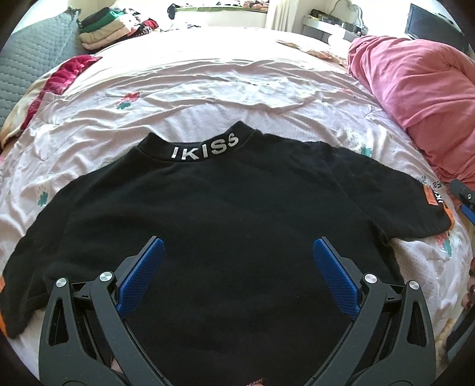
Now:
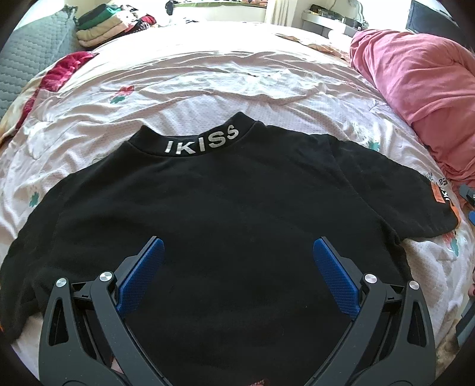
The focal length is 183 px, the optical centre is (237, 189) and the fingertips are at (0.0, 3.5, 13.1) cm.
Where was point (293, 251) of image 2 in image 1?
[288, 249]
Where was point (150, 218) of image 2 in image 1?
[158, 217]
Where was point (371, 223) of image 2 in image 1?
[361, 224]
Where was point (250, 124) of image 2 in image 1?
[249, 132]
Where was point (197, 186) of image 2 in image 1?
[200, 189]
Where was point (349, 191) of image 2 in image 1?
[340, 194]
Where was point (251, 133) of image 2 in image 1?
[250, 141]
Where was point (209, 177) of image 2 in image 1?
[211, 181]
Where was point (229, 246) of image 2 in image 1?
[229, 243]
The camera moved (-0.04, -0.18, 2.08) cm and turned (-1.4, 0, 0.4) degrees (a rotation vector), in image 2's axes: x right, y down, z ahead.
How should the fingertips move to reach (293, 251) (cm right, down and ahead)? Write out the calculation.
Same point in image 1: (288, 249)
Lens distortion: small
With the camera's turn undone = (288, 249) rotated by (1.4, 0, -0.4) degrees = (288, 244)
Shift in y = 244 - 251 = -7 px, too small to triangulate
Depth by eye ~ 14.8 cm
Right of the camera ~ 4.9 cm
Down from the camera ~ 5.4 cm
Offset = (right, down, depth) - fingertips = (4.9, 5.4, 14.8) - (0.0, 3.5, 13.1) = (4.9, 1.9, 1.7) cm
Would closing now pinch that exact spot? no
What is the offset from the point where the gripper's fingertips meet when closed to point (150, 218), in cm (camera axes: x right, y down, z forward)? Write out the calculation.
Same point in image 1: (158, 217)
Lens distortion: small
With the camera's turn undone = (158, 217) rotated by (1.4, 0, -0.4) degrees = (158, 213)
Shift in x = 158 - 150 = 8 px, too small to triangulate
Depth by eye ~ 15.7 cm
Right of the camera ~ -8.2 cm
Down from the camera ~ 2.7 cm
Offset = (right, down, depth) - fingertips = (-8.2, 2.7, 15.7) - (0.0, 3.5, 13.1) = (-8.2, -0.8, 2.6) cm
Would closing now pinch that exact spot? no
